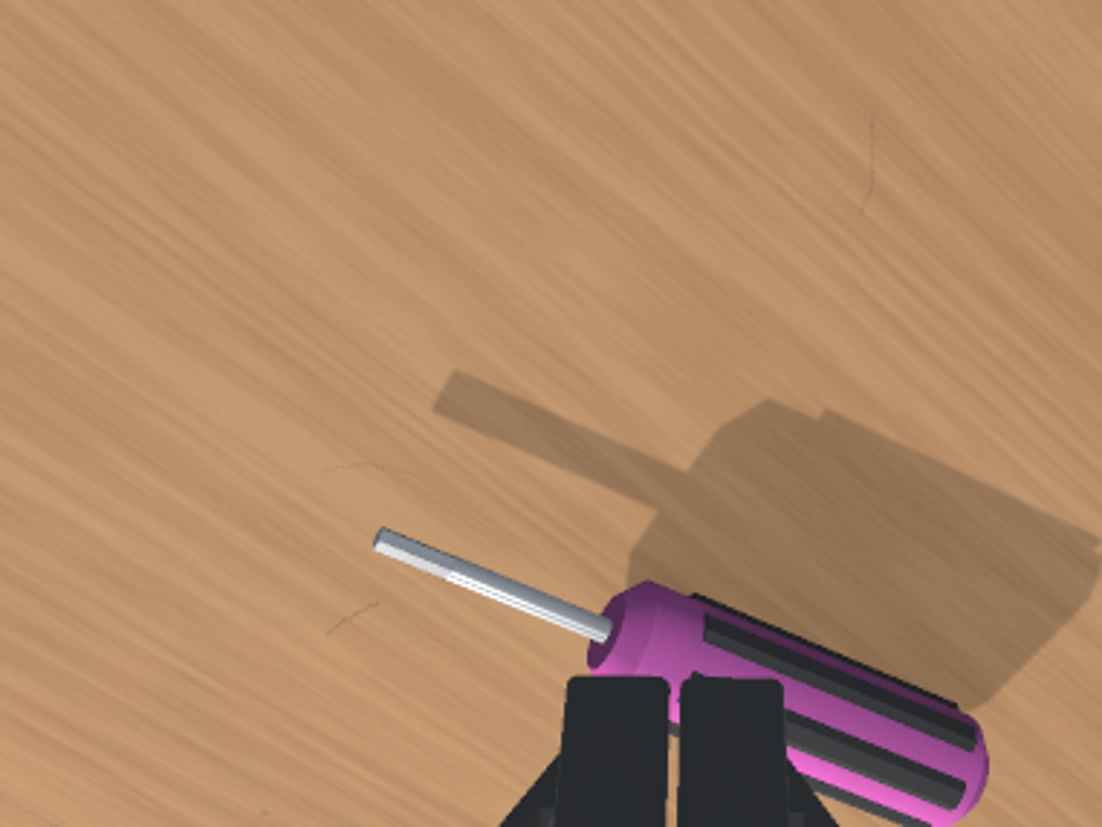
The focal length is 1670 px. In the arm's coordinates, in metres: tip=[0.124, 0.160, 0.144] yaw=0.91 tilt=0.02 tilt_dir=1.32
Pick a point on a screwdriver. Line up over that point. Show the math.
Screwdriver: pixel (828, 692)
Where the gripper would land: (674, 308)
Offset right in the picture: about 0.021 m
Offset up in the picture: about -0.053 m
Picture right, in the arm's axes = (cos(yaw), sin(yaw)) = (cos(0.91), sin(0.91)) = (0.614, 0.790)
Picture up, in the arm's axes = (-sin(yaw), cos(yaw)) = (-0.790, 0.614)
Move = offset right * picture right + offset up * picture up = 0.021 * (0.614, 0.790) + (-0.053) * (-0.790, 0.614) = (0.055, -0.016) m
Target = tip + move = (0.124, 0.160) + (0.055, -0.016) = (0.179, 0.144) m
Distance to move = sqrt(0.055^2 + (-0.016)^2) = 0.057 m
Lined up to begin with (within 0.02 m)? 0.057 >= 0.02, so no
